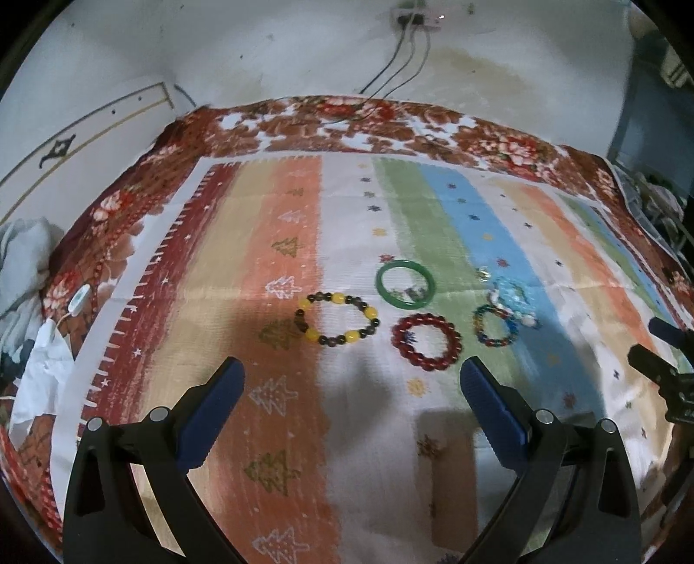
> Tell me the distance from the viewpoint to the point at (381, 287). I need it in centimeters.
32.0 cm
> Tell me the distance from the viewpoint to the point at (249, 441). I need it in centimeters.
18.3 cm
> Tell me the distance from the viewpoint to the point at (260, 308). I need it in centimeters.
28.5 cm
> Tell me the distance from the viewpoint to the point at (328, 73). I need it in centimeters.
75.4 cm
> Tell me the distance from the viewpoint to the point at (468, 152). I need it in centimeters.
72.6 cm
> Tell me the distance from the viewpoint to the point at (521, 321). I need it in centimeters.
29.8 cm
